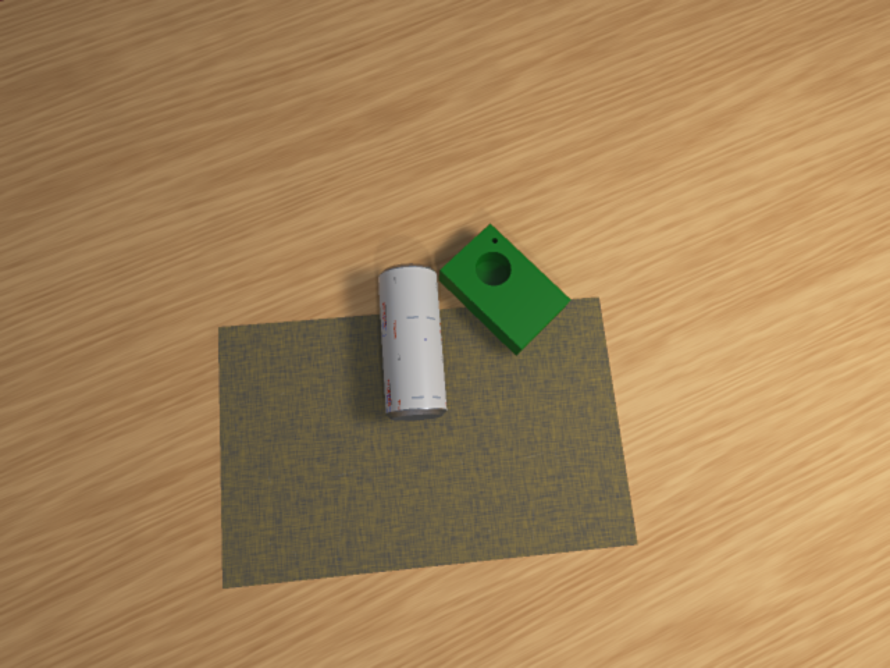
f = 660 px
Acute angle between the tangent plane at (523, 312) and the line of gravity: 90°
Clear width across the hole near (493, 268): 3 centimeters
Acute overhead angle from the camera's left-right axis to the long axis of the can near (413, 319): 86°
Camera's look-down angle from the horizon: 76°
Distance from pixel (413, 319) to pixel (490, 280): 10 centimeters
